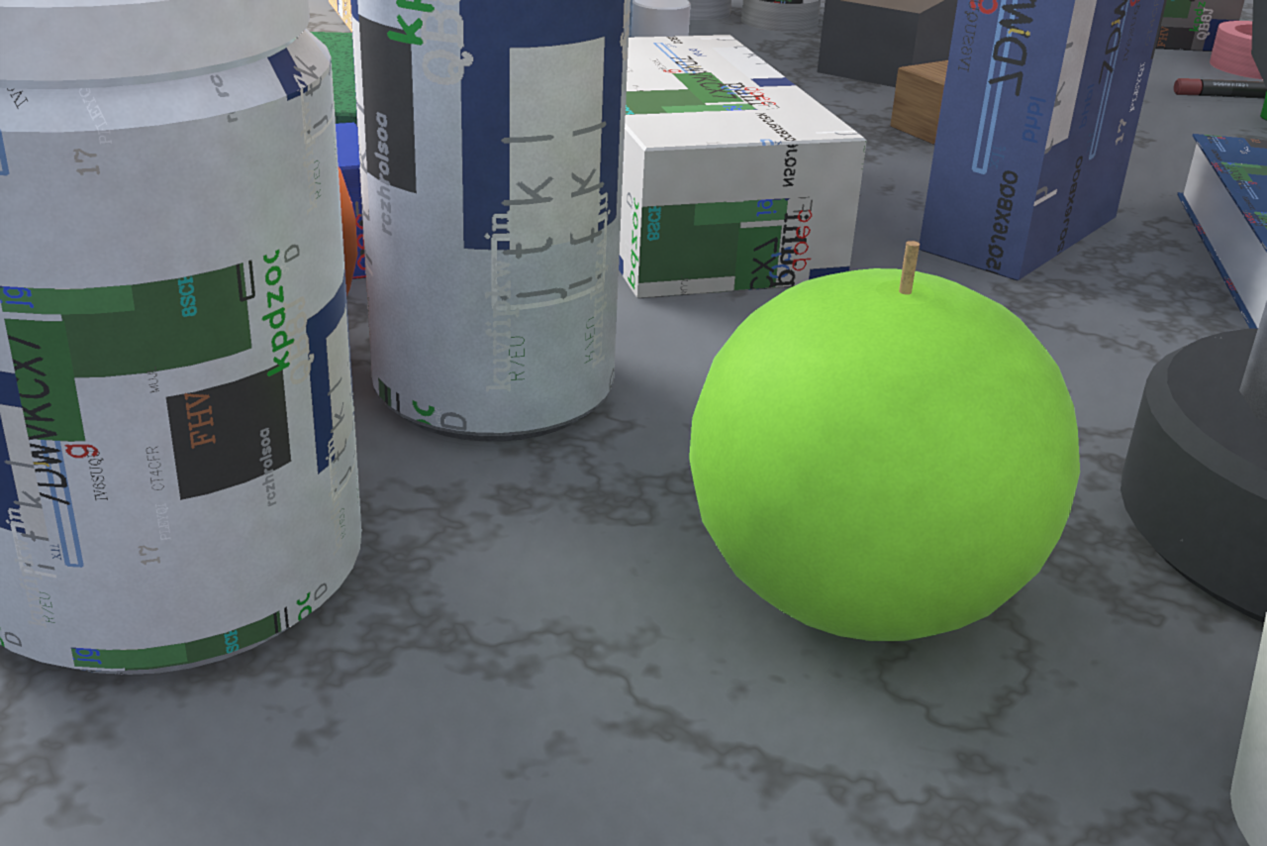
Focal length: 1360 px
What's the camera depth reading for the box near 730,173?
[a] 16.5 inches
[b] 28.1 inches
[a] 16.5 inches

What's the camera depth reading for the spot at 1174,514?
[a] 12.1 inches
[b] 17.5 inches
[a] 12.1 inches

If I'm looking through this camera, how far away is the spot at 1091,0?
[a] 16.6 inches
[b] 9.7 inches
[a] 16.6 inches

Work out how far the spot at 1253,282 is from the camera's viewpoint.
[a] 36.9 inches
[b] 17.4 inches
[c] 78.1 inches
[d] 8.2 inches
[b] 17.4 inches

How much distance separates the camera from the spot at 583,133?
[a] 33.8 inches
[b] 12.5 inches
[c] 20.6 inches
[b] 12.5 inches

Please compute the straight-line distance between the spot at 1174,514 and the spot at 1091,0.
[a] 14.2 inches
[b] 4.0 inches
[c] 2.1 inches
[d] 7.5 inches
[d] 7.5 inches

What's the distance to the spot at 267,226 from the camera position?
[a] 6.3 inches
[b] 9.3 inches
[b] 9.3 inches

Judge whether the spot at 1074,523 lies more than 10 inches away from the camera.
[a] No
[b] Yes
[b] Yes

